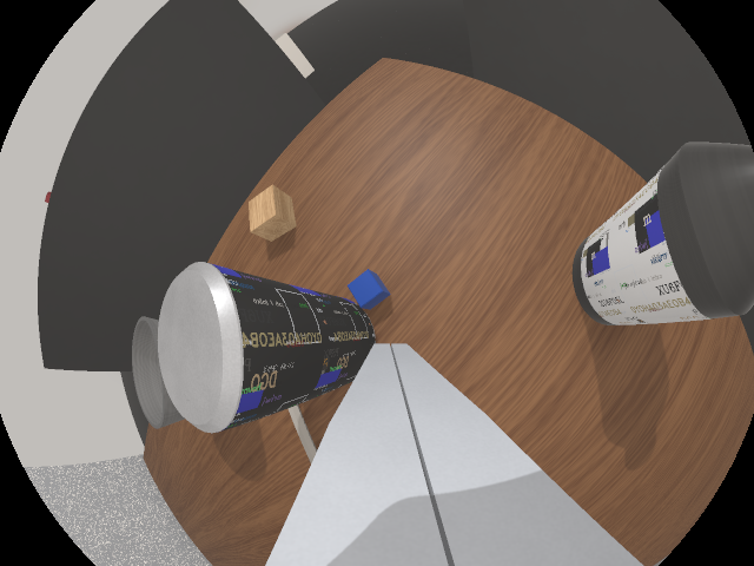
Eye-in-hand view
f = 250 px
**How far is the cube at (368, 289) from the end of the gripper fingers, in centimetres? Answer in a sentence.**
The gap between the jaw tips and the cube at (368, 289) is about 5.8 centimetres.

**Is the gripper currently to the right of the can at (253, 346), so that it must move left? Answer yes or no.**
Yes.

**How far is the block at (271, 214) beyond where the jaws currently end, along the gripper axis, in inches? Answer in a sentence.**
Counting only the direction the gripper points, the block at (271, 214) is ahead of the jaw tips by 3.9 inches.

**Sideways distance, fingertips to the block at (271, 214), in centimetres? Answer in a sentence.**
The off-center distance of the block at (271, 214) from the gripper centerline is 9.1 centimetres to the left.

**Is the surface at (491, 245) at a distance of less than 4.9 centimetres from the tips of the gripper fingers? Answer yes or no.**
No.

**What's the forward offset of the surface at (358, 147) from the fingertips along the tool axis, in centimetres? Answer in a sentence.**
To be level with the surface at (358, 147), the gripper must still advance 12.7 centimetres.

